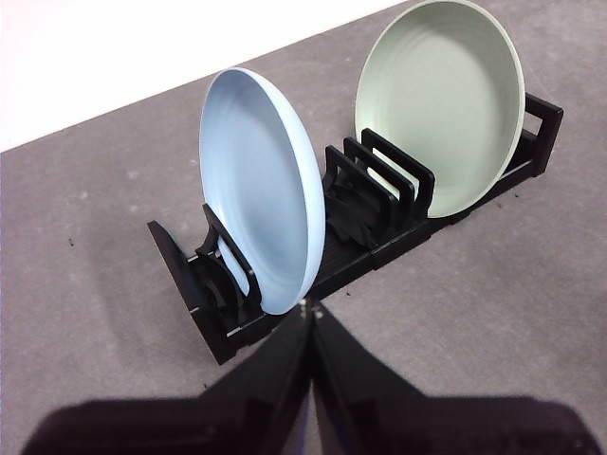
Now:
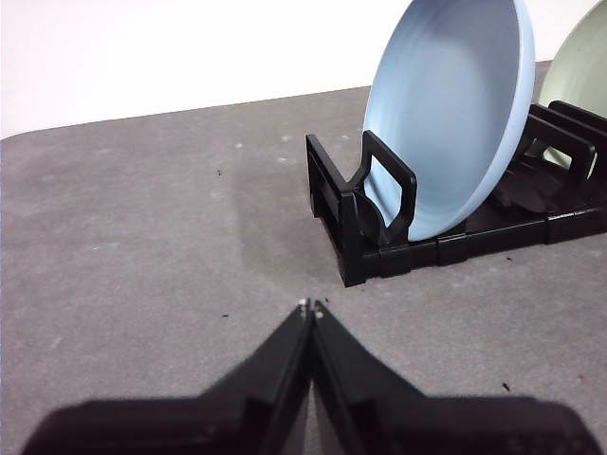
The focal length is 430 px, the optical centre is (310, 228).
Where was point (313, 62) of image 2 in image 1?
[140, 64]
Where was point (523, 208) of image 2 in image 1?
[353, 240]
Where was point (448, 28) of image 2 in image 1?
[252, 107]
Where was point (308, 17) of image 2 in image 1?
[119, 20]
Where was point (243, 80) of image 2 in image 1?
[67, 100]
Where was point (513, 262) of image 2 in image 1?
[351, 297]
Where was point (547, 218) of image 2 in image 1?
[372, 252]
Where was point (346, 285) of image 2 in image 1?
[220, 363]
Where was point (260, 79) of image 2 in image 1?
[86, 95]
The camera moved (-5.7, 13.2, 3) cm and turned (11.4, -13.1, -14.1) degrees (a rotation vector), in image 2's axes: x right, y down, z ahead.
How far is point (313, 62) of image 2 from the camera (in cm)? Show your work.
Match in image 1: (140, 64)
Lens distortion: small
Corrected for the turn = (140, 64) rotated by (-11.4, 13.1, 14.1) degrees = (281, 141)
Shift in y = 141 − 62 = 79 px
Pixels from centre = 141 − 228 = -87 px
Depth = (focal length × move down − pixels from centre × move ahead) ÷ shift = (430 × 13.2 − (-87) × 3) ÷ 79 = (5676 − (-261)) ÷ 79 = 5937 ÷ 79 = 75.2 cm
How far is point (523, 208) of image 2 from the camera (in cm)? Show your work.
Match in image 1: (353, 240)
Lens distortion: small
Corrected for the turn = (353, 240) rotated by (-11.4, 13.1, 14.1) degrees = (443, 353)
Shift in y = 353 − 208 = 145 px
Pixels from centre = 353 − 228 = 125 px
Depth = (focal length × move down − pixels from centre × move ahead) ÷ shift = (430 × 13.2 − 125 × 3) ÷ 145 = (5676 − 375) ÷ 145 = 5301 ÷ 145 = 36.6 cm
